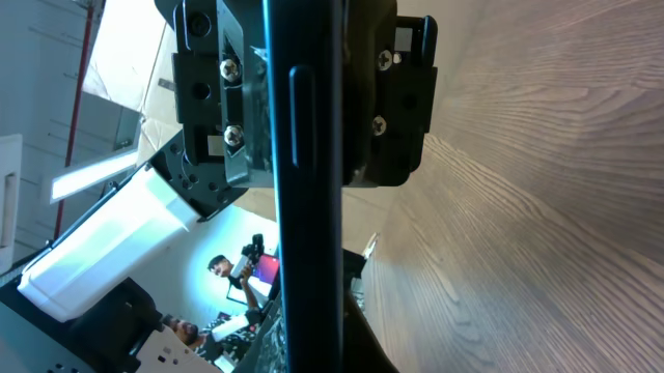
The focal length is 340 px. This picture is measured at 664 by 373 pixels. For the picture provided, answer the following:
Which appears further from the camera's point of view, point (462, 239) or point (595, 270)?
point (462, 239)

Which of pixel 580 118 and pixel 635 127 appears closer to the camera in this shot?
pixel 635 127

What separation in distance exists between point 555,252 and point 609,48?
0.214 m

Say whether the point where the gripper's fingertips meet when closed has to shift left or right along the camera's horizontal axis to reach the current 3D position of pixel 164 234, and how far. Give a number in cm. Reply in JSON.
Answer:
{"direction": "left", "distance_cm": 11.8}

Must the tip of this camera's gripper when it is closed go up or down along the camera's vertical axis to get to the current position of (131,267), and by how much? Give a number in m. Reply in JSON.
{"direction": "down", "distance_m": 0.030}

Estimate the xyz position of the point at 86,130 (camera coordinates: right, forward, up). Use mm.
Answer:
(-2574, 3538, 586)

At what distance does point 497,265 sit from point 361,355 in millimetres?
379

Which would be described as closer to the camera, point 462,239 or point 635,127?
point 635,127

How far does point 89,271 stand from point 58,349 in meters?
0.080

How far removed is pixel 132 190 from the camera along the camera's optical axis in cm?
23.1

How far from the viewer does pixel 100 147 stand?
3628 mm

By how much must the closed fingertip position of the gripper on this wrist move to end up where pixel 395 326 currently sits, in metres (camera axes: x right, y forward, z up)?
(0.118, 0.497, -0.216)

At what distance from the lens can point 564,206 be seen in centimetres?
31.8

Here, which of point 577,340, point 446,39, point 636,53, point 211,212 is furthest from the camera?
point 446,39

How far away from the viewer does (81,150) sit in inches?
141.20

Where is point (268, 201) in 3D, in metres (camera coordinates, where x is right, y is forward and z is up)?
(-0.172, 0.950, -0.046)

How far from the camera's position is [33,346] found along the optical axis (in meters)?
0.274

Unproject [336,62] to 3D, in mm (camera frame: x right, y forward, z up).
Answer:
(1, 53, 19)

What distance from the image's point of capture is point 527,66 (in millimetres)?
471

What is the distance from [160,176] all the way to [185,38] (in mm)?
124

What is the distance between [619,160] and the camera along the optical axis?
0.915ft

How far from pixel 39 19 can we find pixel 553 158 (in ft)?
13.856

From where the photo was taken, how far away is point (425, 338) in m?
0.479

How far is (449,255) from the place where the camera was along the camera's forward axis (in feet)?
1.638

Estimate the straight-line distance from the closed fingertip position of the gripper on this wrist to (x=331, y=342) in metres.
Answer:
0.035

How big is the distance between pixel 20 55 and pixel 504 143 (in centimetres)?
412.4

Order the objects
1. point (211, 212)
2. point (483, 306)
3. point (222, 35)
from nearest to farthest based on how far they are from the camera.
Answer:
point (222, 35), point (211, 212), point (483, 306)
